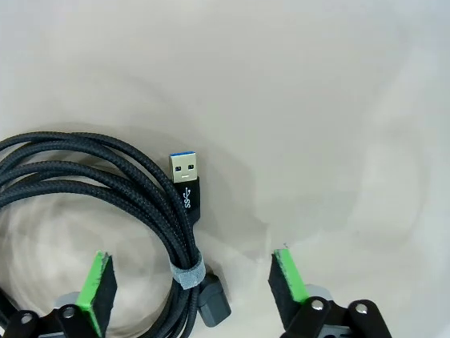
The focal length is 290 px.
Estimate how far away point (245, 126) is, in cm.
13.0
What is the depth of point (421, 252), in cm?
16.9
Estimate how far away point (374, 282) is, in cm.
17.3
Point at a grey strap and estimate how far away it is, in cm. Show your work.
Position in the image: (188, 273)
Endpoints: (174, 278), (204, 265)
Apparent size = sqrt((204 - 174)^2 + (278 - 265)^2) = 33 px
Real size: about 1.6 cm
Distance from the camera = focal length * real size / apparent size = 290 * 1.6 / 33 = 14.1 cm
